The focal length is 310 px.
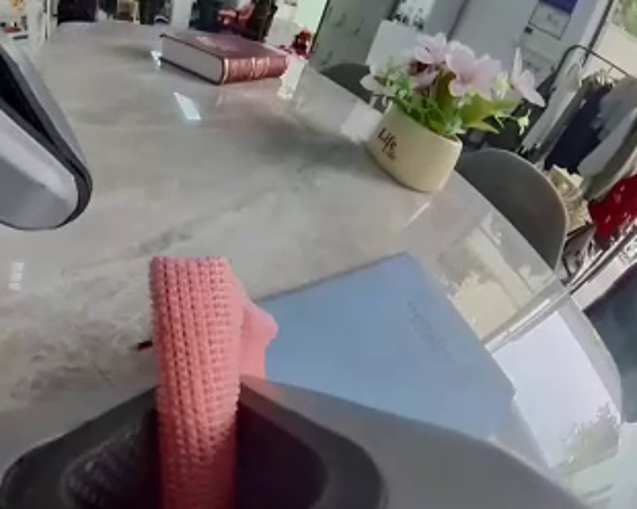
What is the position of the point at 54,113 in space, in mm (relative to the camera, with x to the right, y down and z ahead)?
(-92, -52, 77)

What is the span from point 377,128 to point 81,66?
18.32 inches

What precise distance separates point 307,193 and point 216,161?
96 millimetres

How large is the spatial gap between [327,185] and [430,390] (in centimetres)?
22.1

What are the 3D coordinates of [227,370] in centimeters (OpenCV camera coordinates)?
(-2.3, 3.1, 7.8)

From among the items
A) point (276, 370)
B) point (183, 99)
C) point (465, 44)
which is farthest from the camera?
point (465, 44)

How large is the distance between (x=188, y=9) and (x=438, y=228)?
6286mm

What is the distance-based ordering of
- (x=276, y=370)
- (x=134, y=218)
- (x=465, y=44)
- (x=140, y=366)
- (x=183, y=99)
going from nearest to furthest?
(x=140, y=366), (x=276, y=370), (x=134, y=218), (x=183, y=99), (x=465, y=44)

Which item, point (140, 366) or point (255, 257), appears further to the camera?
point (255, 257)

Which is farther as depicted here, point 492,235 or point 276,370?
point 492,235

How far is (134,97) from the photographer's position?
12.30 inches

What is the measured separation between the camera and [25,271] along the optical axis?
127 mm

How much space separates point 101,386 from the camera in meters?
0.12

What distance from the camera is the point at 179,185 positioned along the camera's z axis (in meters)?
0.24

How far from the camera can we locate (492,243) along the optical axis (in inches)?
17.18

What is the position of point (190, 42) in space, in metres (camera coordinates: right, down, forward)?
(-0.196, -0.367, 0.426)

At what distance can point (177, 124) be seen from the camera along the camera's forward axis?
30.6 centimetres

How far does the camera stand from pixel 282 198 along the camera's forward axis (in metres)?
0.29

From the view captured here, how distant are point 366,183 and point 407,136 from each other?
93 mm

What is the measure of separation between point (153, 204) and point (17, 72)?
15.0cm

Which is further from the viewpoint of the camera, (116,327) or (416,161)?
(416,161)

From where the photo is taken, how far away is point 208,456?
69 millimetres

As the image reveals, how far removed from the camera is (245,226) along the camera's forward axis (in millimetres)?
240
